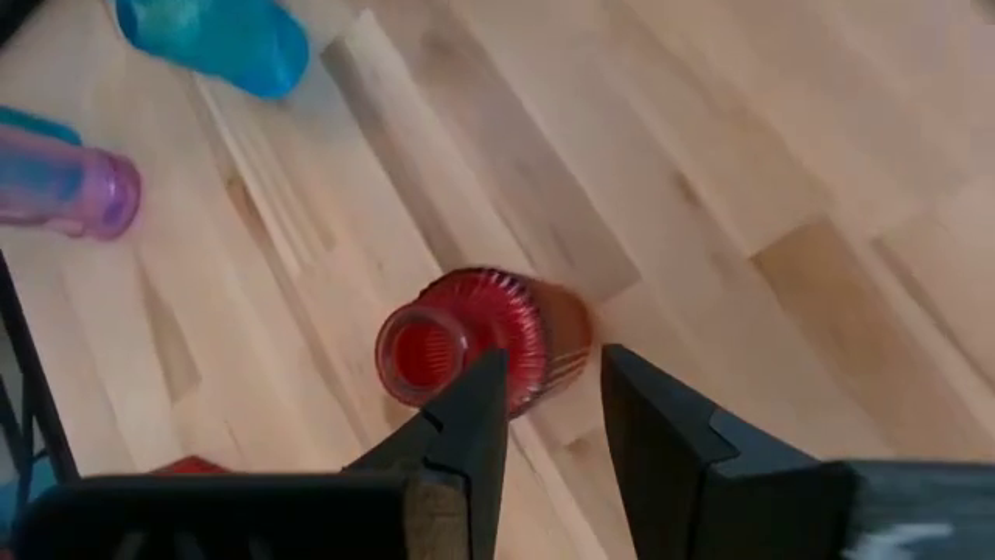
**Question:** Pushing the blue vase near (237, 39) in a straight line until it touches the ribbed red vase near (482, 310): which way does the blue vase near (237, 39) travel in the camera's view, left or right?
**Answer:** right

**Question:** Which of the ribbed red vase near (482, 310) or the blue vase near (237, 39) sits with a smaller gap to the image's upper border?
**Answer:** the blue vase

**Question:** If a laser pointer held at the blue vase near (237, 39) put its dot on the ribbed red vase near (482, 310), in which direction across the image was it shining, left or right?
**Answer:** right

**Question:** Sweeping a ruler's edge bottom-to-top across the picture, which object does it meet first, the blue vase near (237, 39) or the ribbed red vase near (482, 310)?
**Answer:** the ribbed red vase

